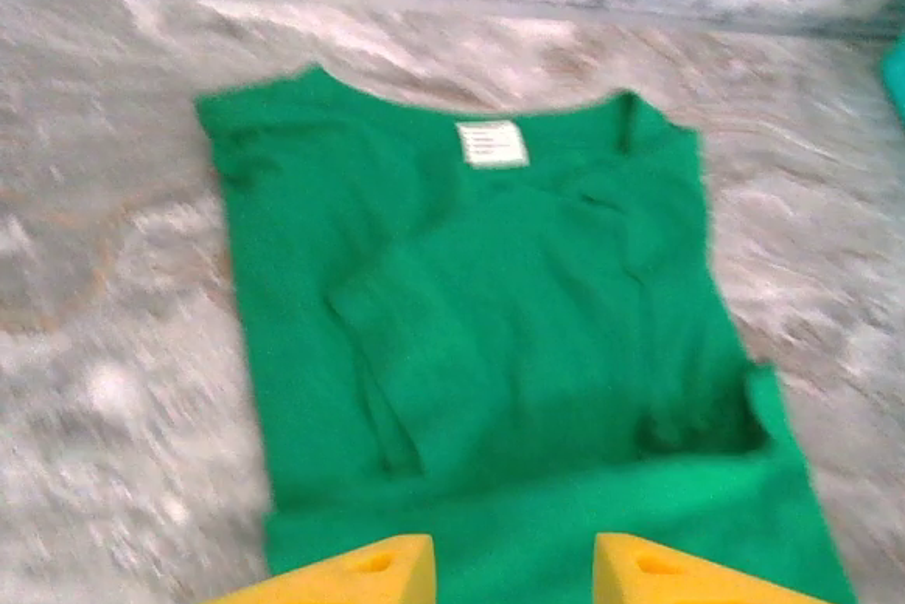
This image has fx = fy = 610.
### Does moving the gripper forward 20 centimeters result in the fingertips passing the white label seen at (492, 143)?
no

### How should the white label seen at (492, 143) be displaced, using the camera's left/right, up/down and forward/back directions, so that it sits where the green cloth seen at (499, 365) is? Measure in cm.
0.4 centimeters to the right, 10.6 centimeters down, 4.3 centimeters back

